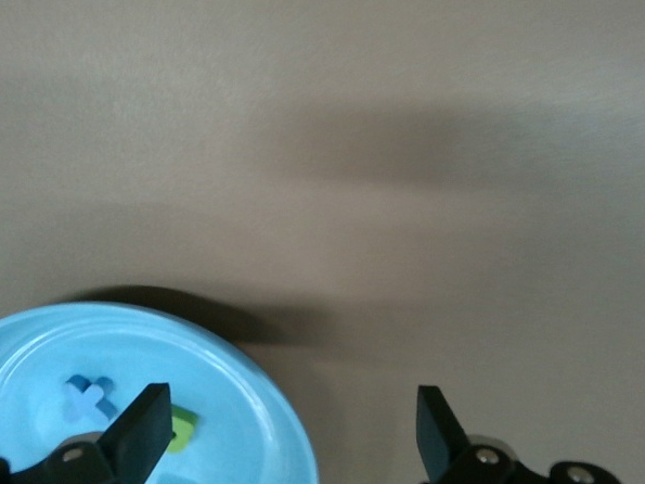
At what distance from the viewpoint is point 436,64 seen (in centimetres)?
17.8

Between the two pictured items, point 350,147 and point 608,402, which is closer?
point 350,147

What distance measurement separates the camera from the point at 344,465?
23.5 cm

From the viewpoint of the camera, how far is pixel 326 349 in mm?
214

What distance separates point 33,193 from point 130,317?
0.242 feet

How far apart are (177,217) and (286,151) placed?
0.06 meters

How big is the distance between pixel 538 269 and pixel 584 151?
5.8 cm

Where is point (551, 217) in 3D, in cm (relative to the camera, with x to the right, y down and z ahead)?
(10.7, -1.1, 19.6)

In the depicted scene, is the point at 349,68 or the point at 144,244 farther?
the point at 144,244

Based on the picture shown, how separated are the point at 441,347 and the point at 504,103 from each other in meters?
0.12

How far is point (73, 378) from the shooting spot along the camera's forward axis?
21.2 cm

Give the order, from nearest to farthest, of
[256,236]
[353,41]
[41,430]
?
[353,41] → [256,236] → [41,430]

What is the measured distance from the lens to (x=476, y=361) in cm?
21.7

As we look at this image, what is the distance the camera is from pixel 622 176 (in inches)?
7.53

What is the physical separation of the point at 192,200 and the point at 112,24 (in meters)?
0.08

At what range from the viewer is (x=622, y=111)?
18.4cm

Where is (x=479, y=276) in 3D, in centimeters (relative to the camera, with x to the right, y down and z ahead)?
(7.6, 1.7, 20.4)

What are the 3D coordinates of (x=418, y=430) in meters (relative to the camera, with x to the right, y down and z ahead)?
(0.034, 0.066, 0.146)

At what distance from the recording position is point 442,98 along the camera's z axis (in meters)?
0.18

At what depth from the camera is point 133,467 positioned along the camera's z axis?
0.12m

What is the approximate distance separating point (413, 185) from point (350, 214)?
31 mm

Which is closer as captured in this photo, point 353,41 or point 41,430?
point 353,41

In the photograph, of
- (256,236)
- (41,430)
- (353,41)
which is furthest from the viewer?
(41,430)
